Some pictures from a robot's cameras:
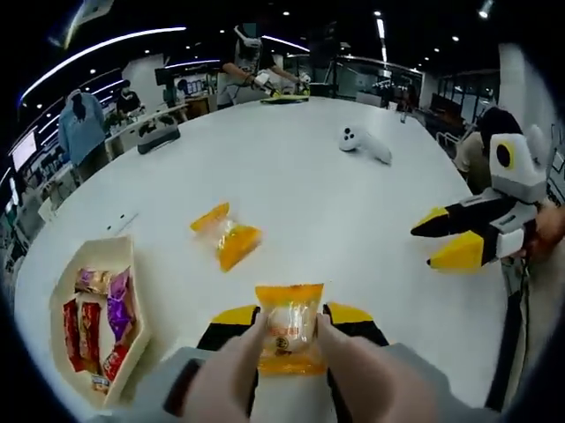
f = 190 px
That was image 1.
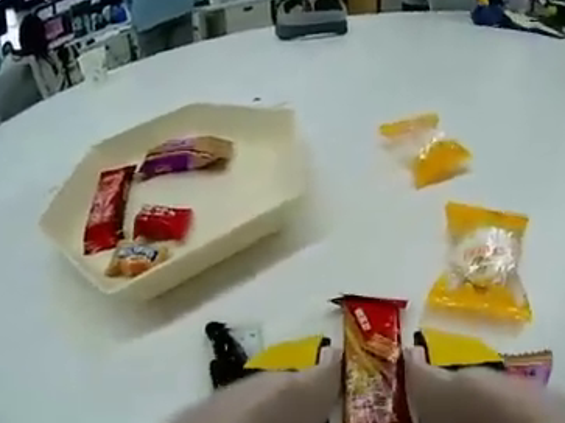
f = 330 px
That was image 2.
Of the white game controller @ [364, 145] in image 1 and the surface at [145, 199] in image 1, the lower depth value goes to the surface at [145, 199] in image 1.
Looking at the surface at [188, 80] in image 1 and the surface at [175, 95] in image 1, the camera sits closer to the surface at [175, 95] in image 1.
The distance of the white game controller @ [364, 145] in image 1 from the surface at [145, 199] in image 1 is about 17.4 inches.
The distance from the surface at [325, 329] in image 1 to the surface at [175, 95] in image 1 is 155.7 inches.
